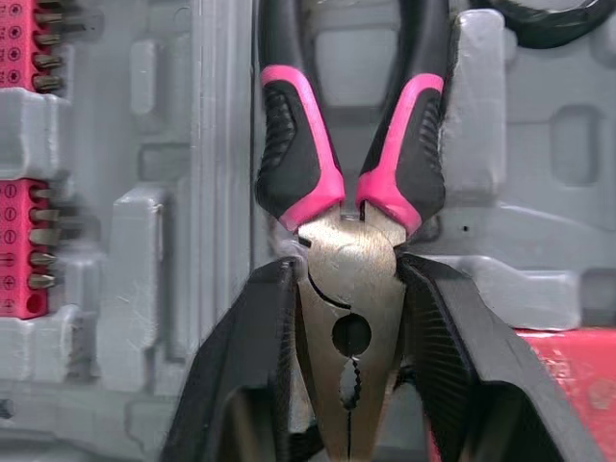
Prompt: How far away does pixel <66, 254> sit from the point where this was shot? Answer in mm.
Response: 134 mm from the camera.

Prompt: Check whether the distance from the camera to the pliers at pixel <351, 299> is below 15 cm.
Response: Yes.

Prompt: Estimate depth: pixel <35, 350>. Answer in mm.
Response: Estimated at 123 mm.

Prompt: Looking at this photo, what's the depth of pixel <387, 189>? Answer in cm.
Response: About 9.2 cm.

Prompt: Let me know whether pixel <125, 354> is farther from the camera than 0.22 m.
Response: No.

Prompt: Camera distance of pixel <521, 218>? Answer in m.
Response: That's 0.111 m.

